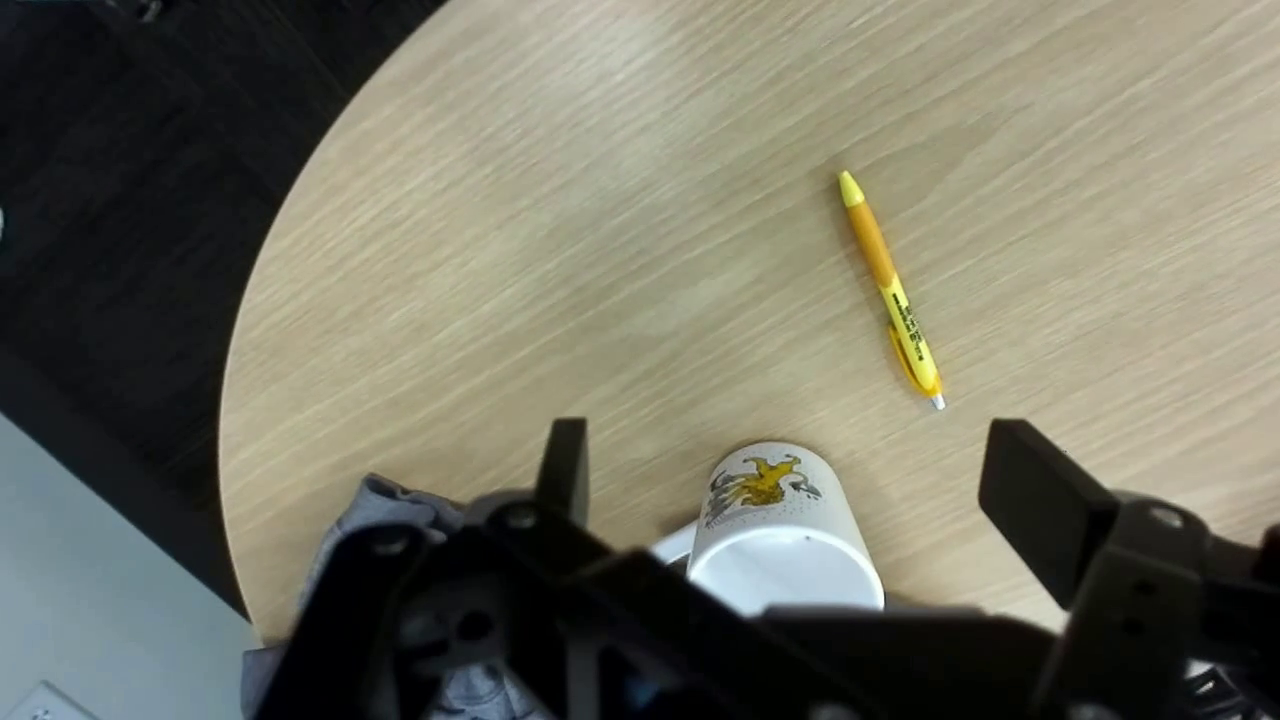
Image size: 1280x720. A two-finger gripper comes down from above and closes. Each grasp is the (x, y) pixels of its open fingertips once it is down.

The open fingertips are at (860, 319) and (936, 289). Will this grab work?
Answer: Yes

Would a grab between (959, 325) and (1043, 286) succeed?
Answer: No

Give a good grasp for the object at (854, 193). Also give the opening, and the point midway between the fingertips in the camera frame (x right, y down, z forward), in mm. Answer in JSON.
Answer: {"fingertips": [[862, 308], [925, 282]], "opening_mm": 32, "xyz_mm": [122, -33, 362]}

